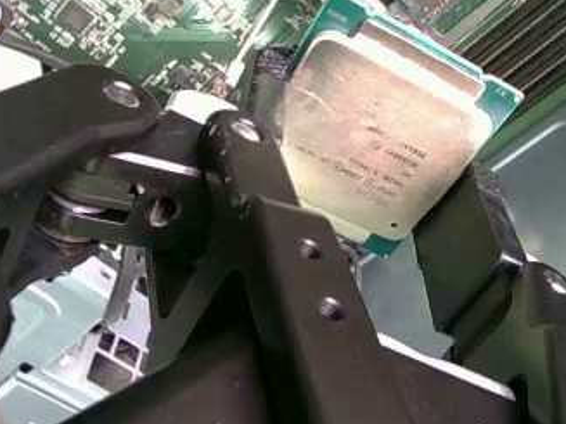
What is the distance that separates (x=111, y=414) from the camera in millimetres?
69

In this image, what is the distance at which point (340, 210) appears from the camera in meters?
0.15

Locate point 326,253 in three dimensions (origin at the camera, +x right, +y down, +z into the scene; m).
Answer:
(0.006, 0.006, 0.093)

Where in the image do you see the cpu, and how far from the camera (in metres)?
(383, 135), 0.143 metres

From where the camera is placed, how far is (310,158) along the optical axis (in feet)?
0.48

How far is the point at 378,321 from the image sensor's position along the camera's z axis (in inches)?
11.35

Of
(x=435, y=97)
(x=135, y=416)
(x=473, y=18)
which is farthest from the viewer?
(x=473, y=18)

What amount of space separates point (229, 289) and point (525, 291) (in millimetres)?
53

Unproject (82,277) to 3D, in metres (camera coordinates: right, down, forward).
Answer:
(-0.068, 0.022, 0.237)

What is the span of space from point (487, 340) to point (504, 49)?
17.1cm

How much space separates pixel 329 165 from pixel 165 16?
0.14 meters

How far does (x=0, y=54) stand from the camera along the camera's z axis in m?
0.29

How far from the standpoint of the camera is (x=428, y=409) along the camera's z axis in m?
0.08

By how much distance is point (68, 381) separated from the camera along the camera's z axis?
0.903 ft

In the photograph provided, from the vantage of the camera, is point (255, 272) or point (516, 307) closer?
point (255, 272)

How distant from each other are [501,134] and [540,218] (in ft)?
0.16

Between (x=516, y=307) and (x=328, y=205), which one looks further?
(x=328, y=205)

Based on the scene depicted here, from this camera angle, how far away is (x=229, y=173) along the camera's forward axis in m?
0.11
